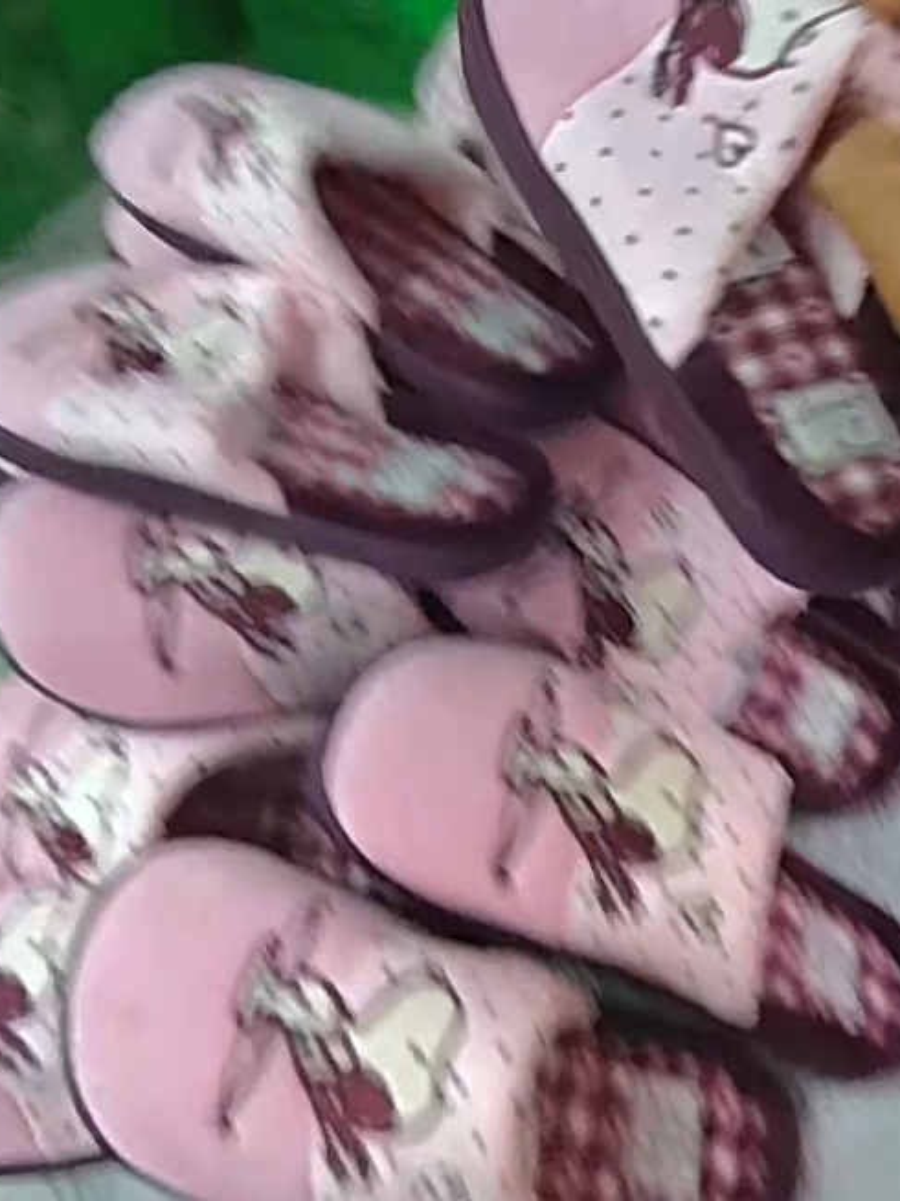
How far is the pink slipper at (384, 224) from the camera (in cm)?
41.1
